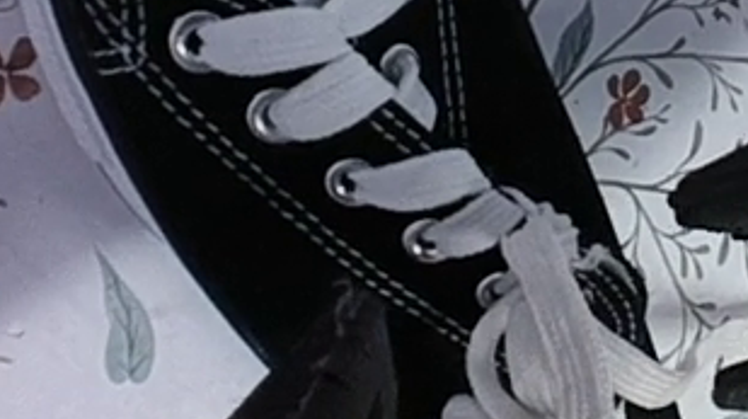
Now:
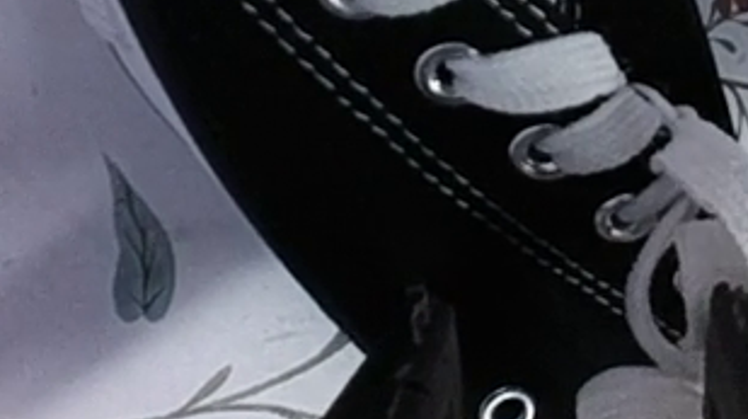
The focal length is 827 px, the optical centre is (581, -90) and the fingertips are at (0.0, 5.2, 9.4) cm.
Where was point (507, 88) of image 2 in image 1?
[394, 192]
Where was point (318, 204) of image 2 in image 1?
[257, 282]
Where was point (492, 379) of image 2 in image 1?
out of view
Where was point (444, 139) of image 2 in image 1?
[351, 232]
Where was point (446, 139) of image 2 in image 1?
[353, 232]
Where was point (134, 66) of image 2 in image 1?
[117, 180]
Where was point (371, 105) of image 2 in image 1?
[294, 207]
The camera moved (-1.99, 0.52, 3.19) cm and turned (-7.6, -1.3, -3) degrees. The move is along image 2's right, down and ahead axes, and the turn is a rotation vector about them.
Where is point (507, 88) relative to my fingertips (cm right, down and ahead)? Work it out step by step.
Same point in image 1: (394, 192)
Lens distortion: too large to triangulate
Depth by eye ~ 9.7 cm
Right of the camera = (x - centre x) * depth / focal length = (507 - 581) * 9.7 / 827 = -0.9 cm
Down from the camera = (y - centre y) * depth / focal length = (88 - (-90)) * 9.7 / 827 = 2.1 cm
Offset = (right, down, depth) - fingertips = (-0.9, 2.1, 9.7) - (0.0, 5.2, 9.4) = (-0.9, -3.1, 0.3) cm
Between the fingers? no
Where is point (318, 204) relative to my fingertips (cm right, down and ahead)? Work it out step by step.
Same point in image 1: (257, 282)
Lens distortion: too large to triangulate
Depth by eye ~ 9.6 cm
Right of the camera ~ -3.3 cm
Down from the camera ~ 3.7 cm
Offset = (right, down, depth) - fingertips = (-3.3, 3.7, 9.6) - (0.0, 5.2, 9.4) = (-3.3, -1.5, 0.2) cm
Between the fingers? maybe
